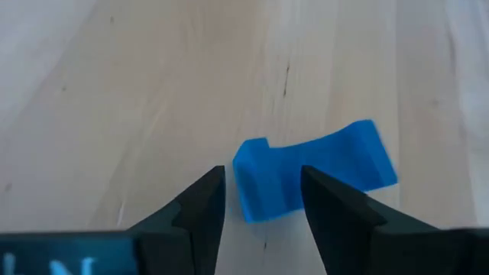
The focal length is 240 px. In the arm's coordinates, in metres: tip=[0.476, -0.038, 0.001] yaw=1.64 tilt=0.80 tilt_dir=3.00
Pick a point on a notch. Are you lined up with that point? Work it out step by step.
Notch: pixel (264, 177)
Where the gripper would land, going straight down: (267, 178)
Gap right in the picture ≈ -0.001 m
Gap up in the picture ≈ 0.000 m
Picture right, in the arm's axes = (cos(yaw), sin(yaw)) = (cos(1.64), sin(1.64)) = (-0.069, 0.998)
Picture up, in the arm's axes = (-sin(yaw), cos(yaw)) = (-0.998, -0.069)
Move = gap right × picture right + gap up × picture up = -0.001 × (-0.069, 0.998) + 0.000 × (-0.998, -0.069) = (0.000, -0.001) m
New position = tip + move = (0.476, -0.038) + (0.000, -0.001) = (0.476, -0.039) m
Distance to move = √(0.000² + (-0.001)²) = 0.001 m
Lined up (within 0.02 m)? 0.001 < 0.02, so yes
